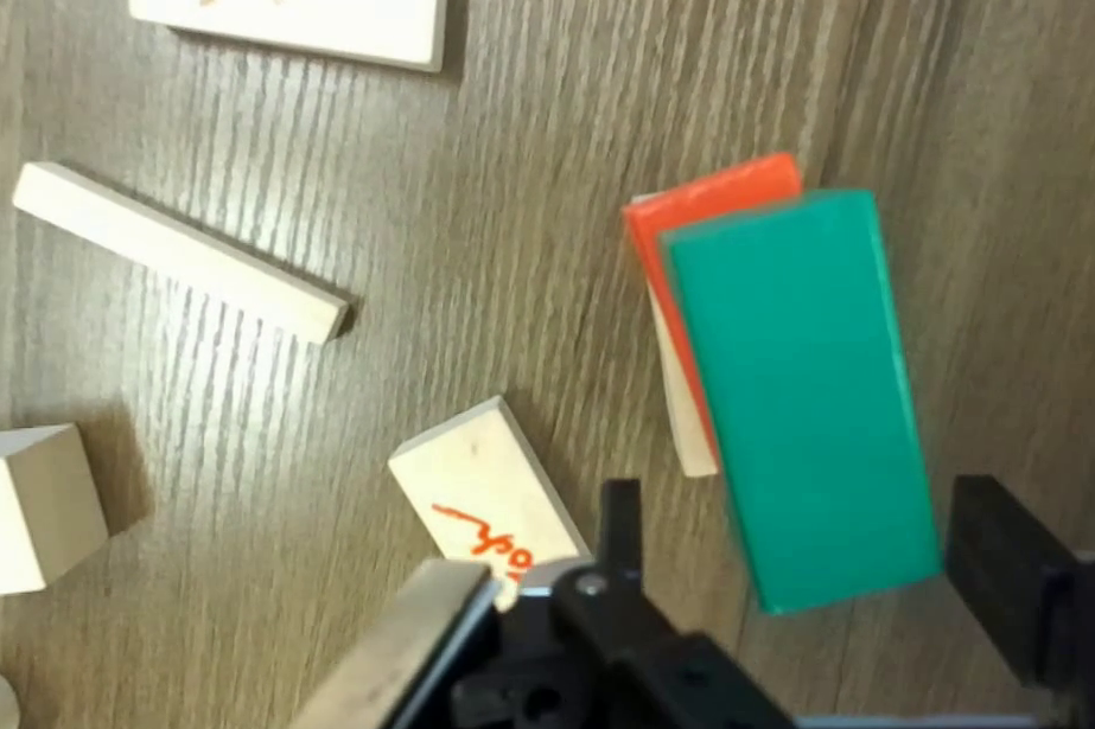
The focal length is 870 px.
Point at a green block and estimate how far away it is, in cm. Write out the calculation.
Pixel: (815, 280)
Endpoints: (764, 208), (861, 593)
Span in pixels = √((861 - 764)² + (593 - 208)²) = 397 px
Actual span ≈ 6.4 cm
Distance from the camera = focal length · actual span / span in pixels = 870 · 6.4 / 397 = 14.0 cm
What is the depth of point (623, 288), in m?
0.208
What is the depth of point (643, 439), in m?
0.219
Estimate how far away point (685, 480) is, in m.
0.222
